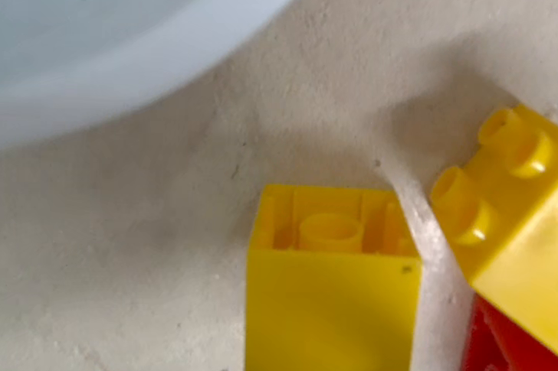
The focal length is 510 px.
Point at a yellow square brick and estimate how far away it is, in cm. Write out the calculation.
Position in the image: (334, 316)
Edges: (245, 314), (415, 321)
Size in pixels = √((415 - 245)² + (321 - 314)²) = 170 px
True size ≈ 3.2 cm
Depth = focal length × true size / size in pixels = 510 × 3.2 / 170 = 9.6 cm
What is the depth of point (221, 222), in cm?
12.5
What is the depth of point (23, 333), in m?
0.131
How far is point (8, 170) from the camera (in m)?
0.121
